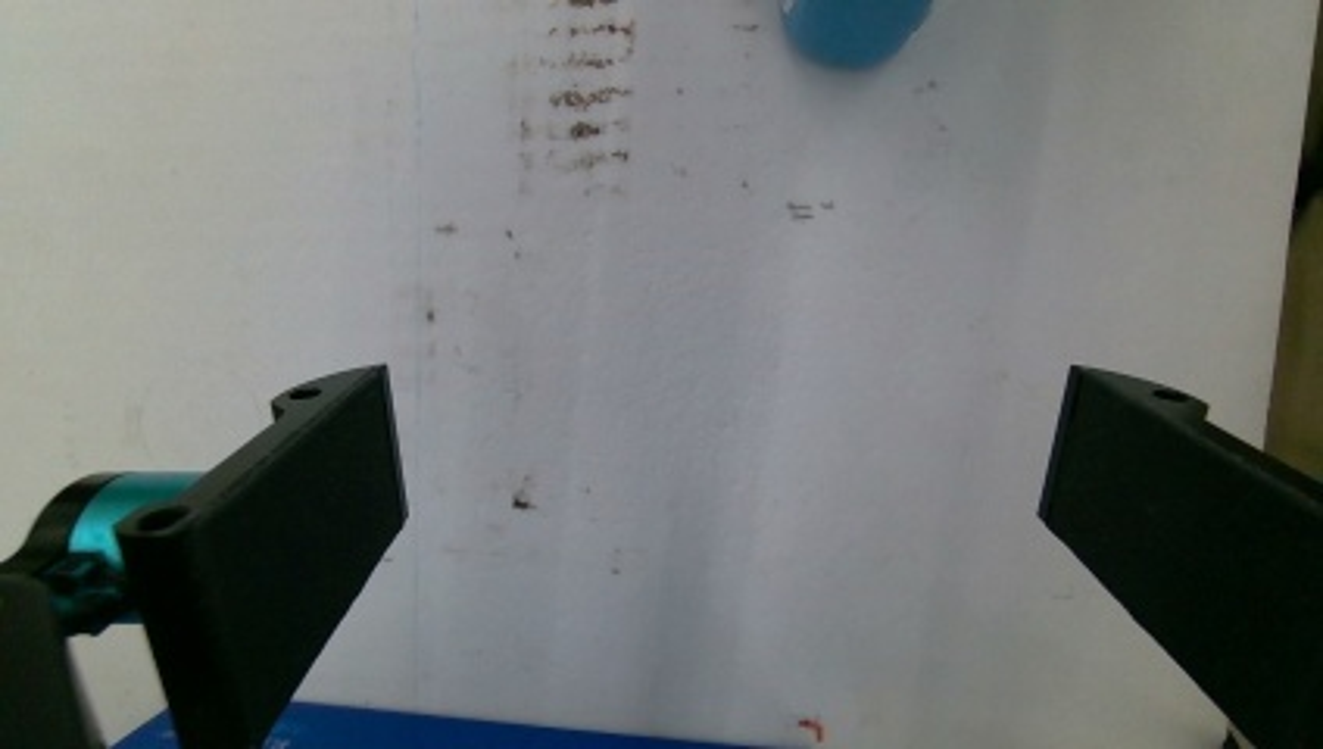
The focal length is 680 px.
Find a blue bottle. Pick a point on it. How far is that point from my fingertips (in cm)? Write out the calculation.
Where the fingertips would meet: pixel (719, 418), depth ≈ 11.4 cm
Blue bottle: pixel (847, 32), depth ≈ 20.5 cm
Forward = object depth - fingertip depth = 20.5 - 11.4 = 9.1 cm
Right of the fingertips ≈ 4.7 cm
Down from the fingertips ≈ -11.1 cm
Distance = √(forward² + right² + down²) = √(9.1² + 4.7² + (-11.1)²) = 15.1 cm
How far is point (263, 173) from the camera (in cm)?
24.7
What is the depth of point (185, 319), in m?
0.253
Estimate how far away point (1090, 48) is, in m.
0.225
